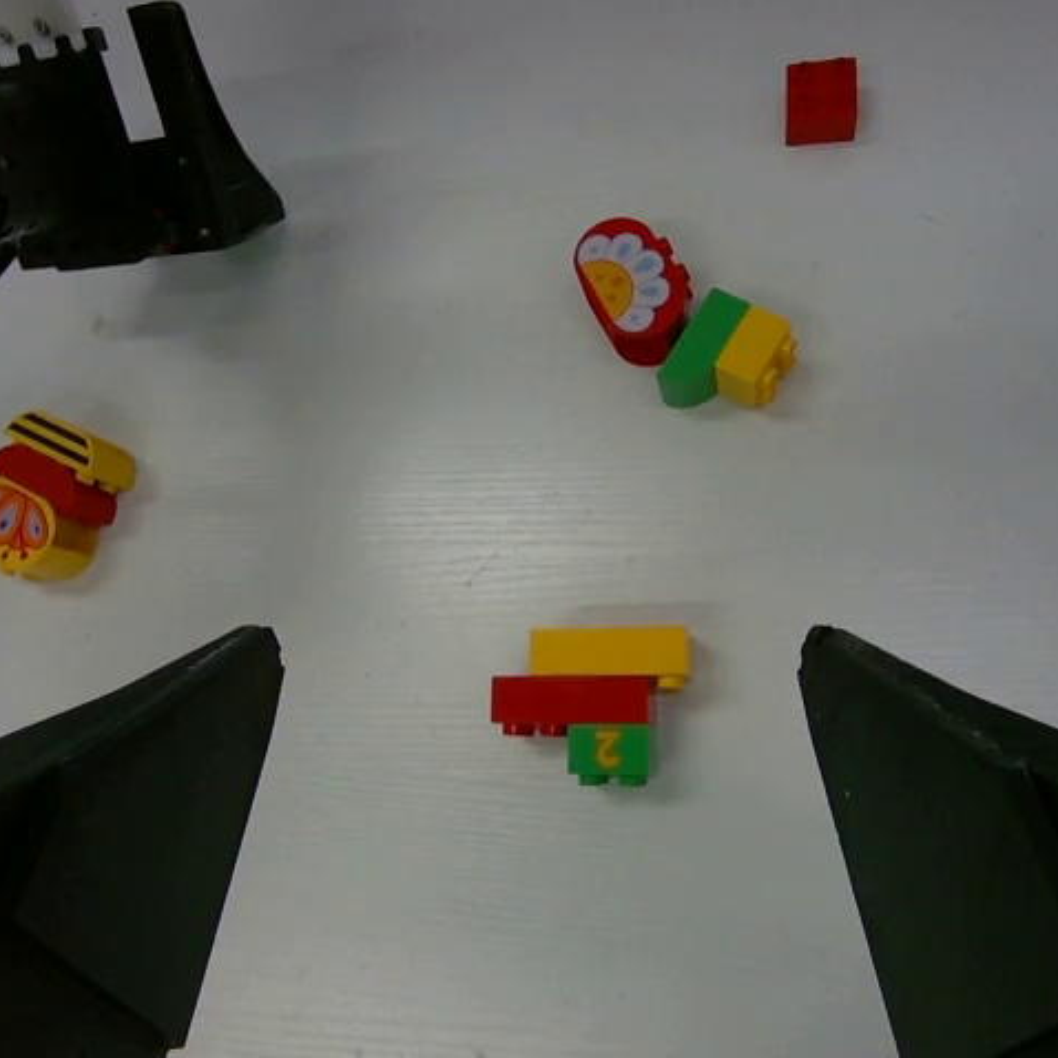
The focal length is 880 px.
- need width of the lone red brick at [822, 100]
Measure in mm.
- roughly 31 mm
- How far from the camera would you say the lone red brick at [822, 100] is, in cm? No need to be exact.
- roughly 40 cm
